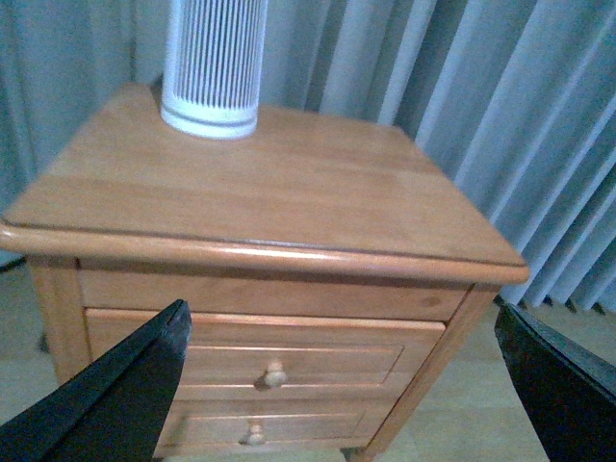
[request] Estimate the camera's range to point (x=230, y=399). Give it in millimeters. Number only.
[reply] 453
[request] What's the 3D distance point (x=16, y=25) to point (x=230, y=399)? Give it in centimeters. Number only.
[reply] 66.7
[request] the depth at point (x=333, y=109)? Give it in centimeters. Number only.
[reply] 70.2
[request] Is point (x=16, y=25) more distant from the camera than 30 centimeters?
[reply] Yes.
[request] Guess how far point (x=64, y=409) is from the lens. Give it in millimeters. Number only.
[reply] 64
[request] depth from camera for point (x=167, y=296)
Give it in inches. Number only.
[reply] 13.5
